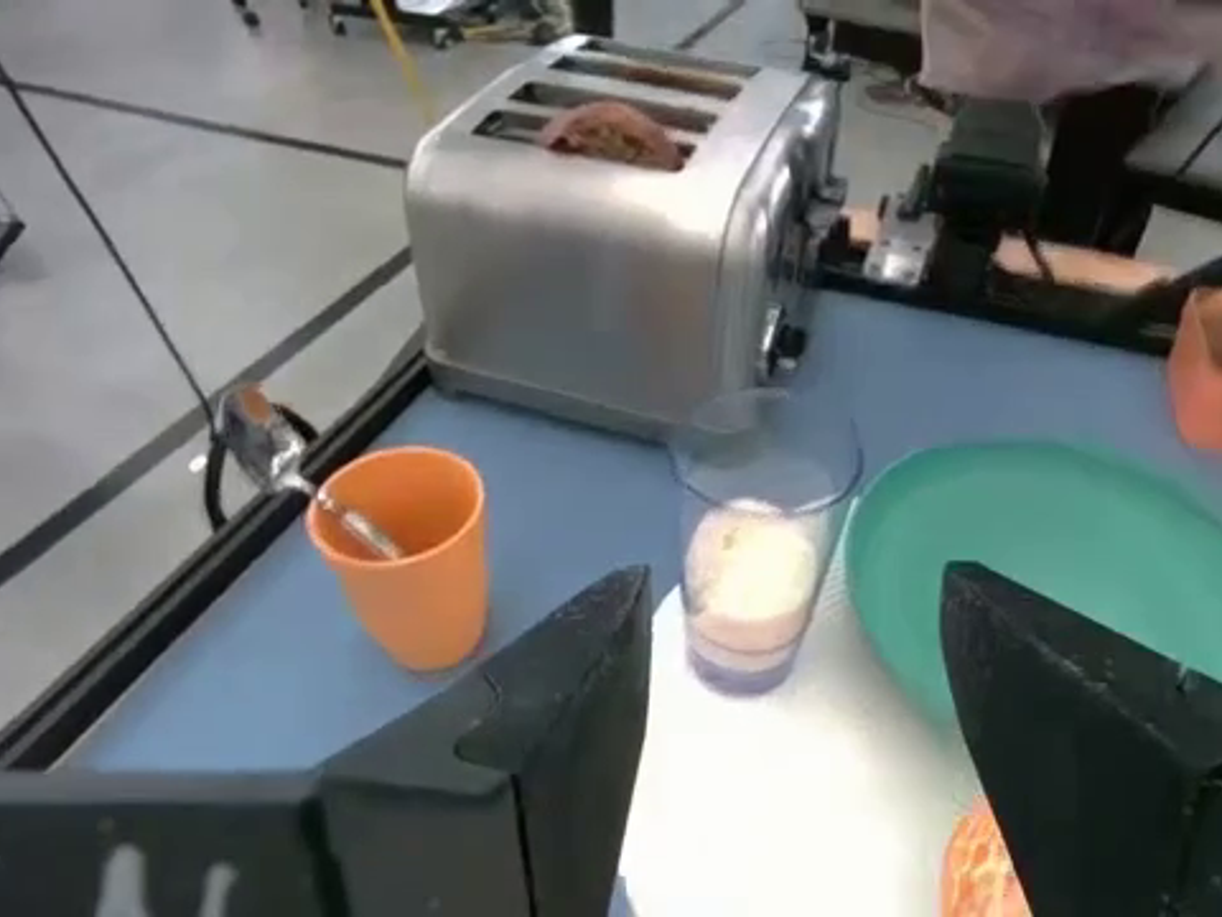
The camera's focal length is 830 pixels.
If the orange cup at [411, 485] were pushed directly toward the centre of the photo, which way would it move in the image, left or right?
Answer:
right
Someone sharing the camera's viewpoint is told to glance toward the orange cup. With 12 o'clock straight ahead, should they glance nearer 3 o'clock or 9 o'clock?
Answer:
9 o'clock
